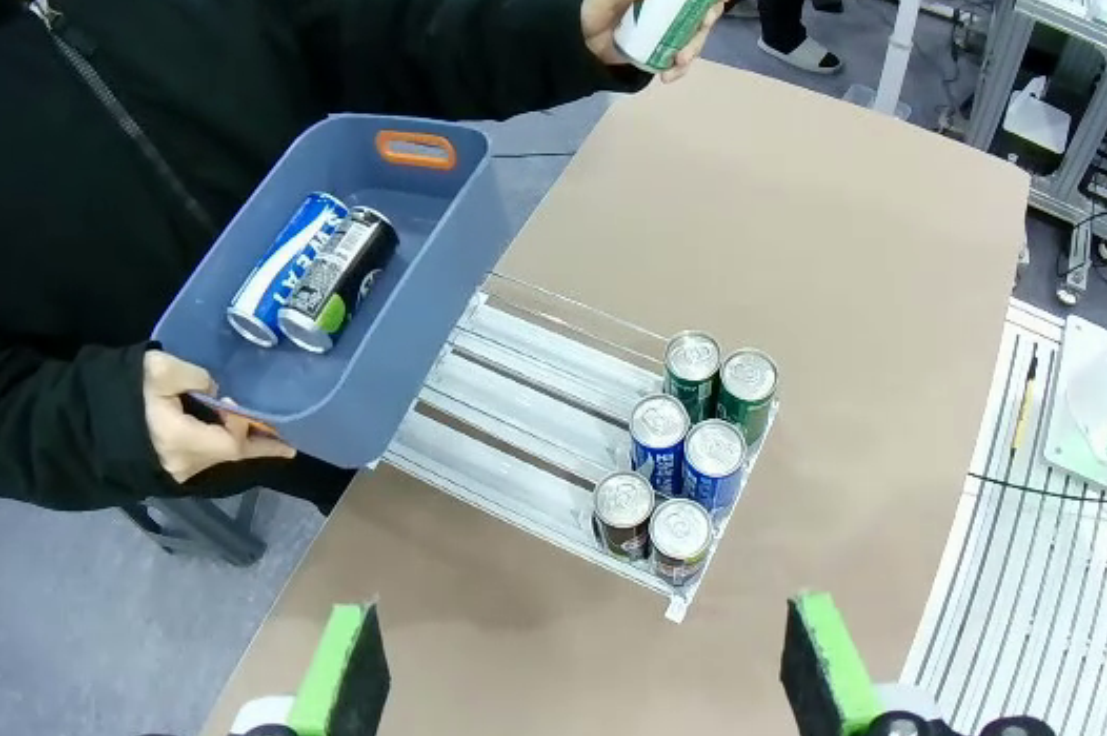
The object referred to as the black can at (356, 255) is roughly 0.13 m long.
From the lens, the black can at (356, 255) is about 0.58 m away.
